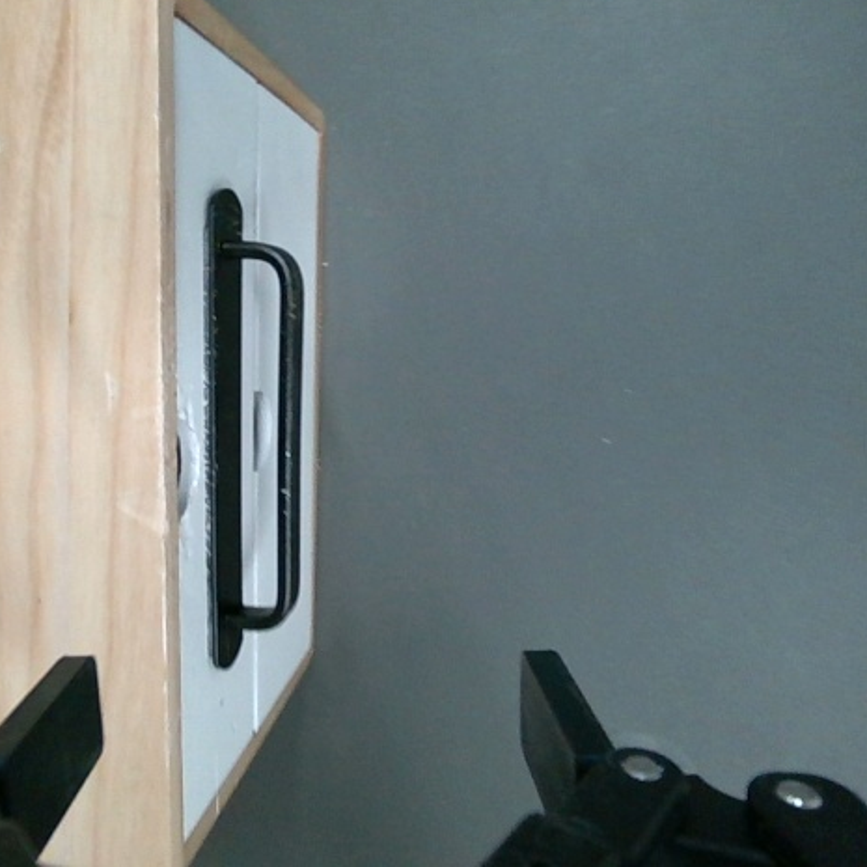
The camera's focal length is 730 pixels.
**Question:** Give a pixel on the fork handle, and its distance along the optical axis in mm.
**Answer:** Not in frame.

